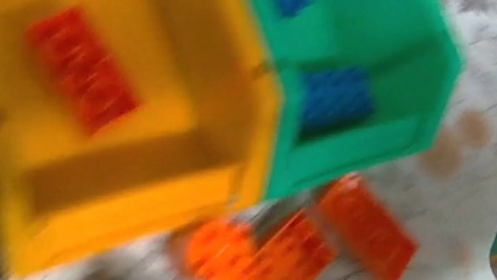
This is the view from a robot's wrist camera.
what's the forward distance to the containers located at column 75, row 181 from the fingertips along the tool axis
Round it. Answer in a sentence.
The gripper's remaining advance to be level with the containers located at column 75, row 181 is 0.15 m.

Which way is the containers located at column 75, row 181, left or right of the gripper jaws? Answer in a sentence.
From the hand's current position, the containers located at column 75, row 181 is to the left.

